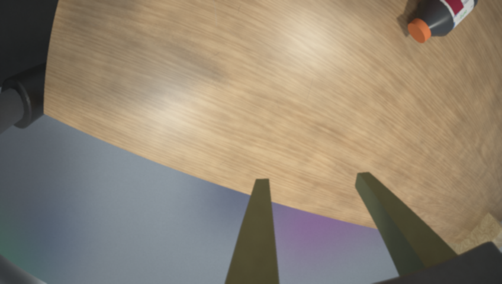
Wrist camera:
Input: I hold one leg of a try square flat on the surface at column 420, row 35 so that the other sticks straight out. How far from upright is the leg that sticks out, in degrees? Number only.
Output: 89
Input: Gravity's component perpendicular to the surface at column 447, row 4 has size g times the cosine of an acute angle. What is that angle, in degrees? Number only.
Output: 32
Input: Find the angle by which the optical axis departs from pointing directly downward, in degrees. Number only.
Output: 30
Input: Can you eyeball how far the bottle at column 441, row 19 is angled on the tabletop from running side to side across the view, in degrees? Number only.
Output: 43
